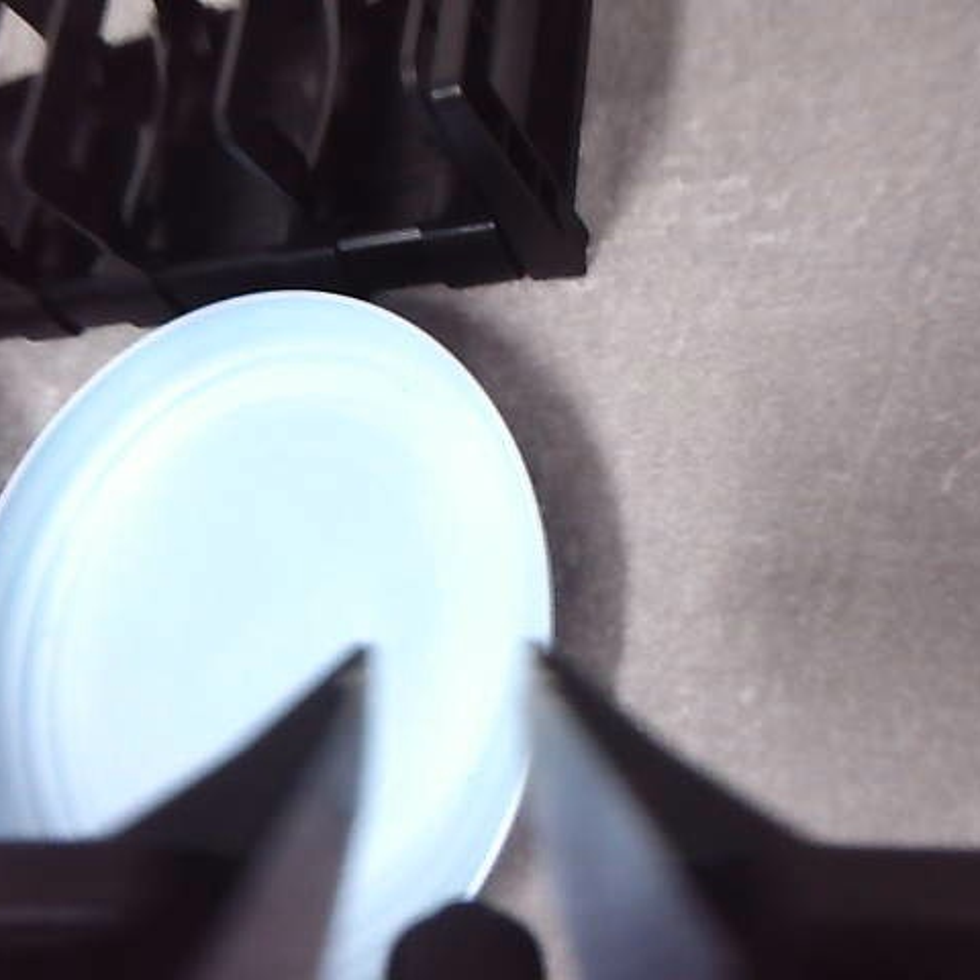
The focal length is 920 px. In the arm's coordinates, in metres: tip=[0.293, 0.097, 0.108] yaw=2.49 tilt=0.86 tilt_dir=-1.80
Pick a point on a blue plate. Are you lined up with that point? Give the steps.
Blue plate: pixel (282, 484)
Spot straight below the gripper: (627, 742)
Error right in the image ≈ -0.102 m
Error up in the image ≈ 0.081 m
Image right, in the arm's axes = (cos(yaw), sin(yaw)) = (cos(2.49), sin(2.49)) = (-0.795, 0.606)
Image up, in the arm's axes = (-sin(yaw), cos(yaw)) = (-0.606, -0.795)
Move = error right · image right + error up · image up = -0.102 · (-0.795, 0.606) + 0.081 · (-0.606, -0.795) = (0.032, -0.126) m
Goal = tip + move = (0.293, 0.097) + (0.032, -0.126) = (0.325, -0.029) m
Length of the move = √(0.032² + (-0.126)²) = 0.130 m
Lined up (within 0.02 m)? 0.130 ≥ 0.02, so no
